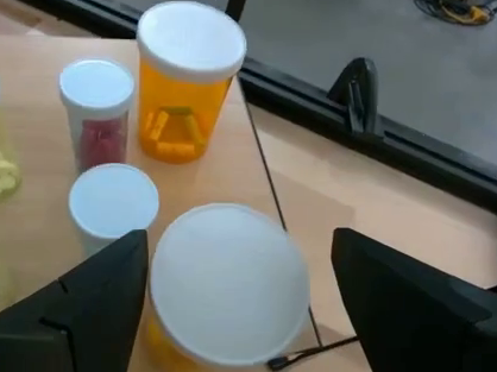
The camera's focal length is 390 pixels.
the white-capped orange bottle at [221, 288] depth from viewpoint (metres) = 0.10
